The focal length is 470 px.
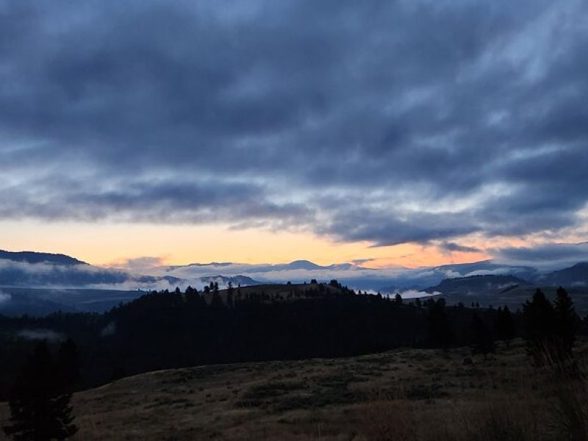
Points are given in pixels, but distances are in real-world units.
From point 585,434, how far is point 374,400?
10.8 ft

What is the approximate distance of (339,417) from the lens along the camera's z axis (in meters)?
23.2

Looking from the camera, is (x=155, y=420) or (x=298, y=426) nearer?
(x=298, y=426)

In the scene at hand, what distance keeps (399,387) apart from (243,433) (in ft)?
54.1

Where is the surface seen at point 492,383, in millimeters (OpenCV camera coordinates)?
(3386, 2783, 8062)

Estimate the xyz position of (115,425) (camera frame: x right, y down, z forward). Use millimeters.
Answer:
(-12617, 14482, 33250)

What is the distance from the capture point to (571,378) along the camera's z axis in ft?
25.1

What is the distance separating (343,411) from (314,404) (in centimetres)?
698

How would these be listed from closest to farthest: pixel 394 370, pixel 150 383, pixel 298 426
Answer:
pixel 298 426 → pixel 394 370 → pixel 150 383

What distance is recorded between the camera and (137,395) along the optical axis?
195 feet

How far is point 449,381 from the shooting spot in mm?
38906

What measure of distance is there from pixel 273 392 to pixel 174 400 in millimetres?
11460

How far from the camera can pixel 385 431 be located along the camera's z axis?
7.70m

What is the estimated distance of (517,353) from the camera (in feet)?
217

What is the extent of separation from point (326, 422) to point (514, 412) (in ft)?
54.9

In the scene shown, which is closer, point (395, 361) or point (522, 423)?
point (522, 423)

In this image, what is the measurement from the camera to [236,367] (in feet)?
260

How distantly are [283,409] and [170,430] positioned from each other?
7.46 m

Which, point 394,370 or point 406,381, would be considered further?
point 394,370

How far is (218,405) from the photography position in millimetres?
38969

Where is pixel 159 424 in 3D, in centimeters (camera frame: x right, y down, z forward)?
(-910, 1383, 3198)

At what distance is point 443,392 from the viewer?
29641 millimetres

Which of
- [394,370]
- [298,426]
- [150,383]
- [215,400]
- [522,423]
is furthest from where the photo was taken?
[150,383]
